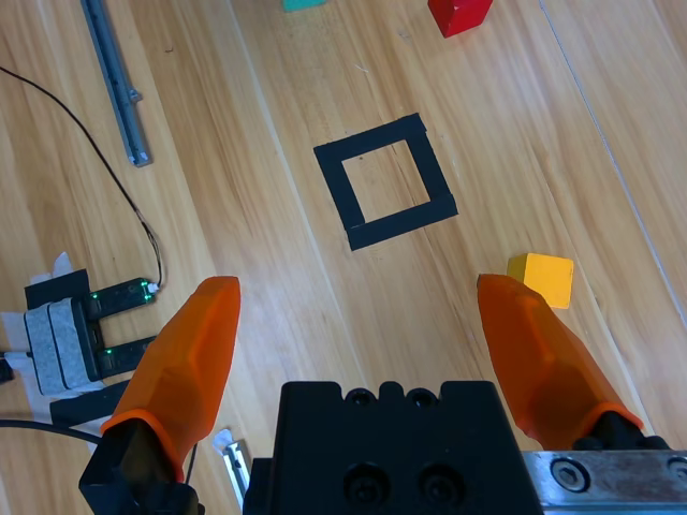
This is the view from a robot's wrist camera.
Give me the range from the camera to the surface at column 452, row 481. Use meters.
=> 0.069m.
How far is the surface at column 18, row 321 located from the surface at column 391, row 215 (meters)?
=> 0.341m.
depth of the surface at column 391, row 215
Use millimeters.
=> 379mm.
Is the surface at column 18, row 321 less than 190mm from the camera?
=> No.
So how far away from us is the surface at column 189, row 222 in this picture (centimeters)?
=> 37.7cm.
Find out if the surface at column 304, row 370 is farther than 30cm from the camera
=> Yes.
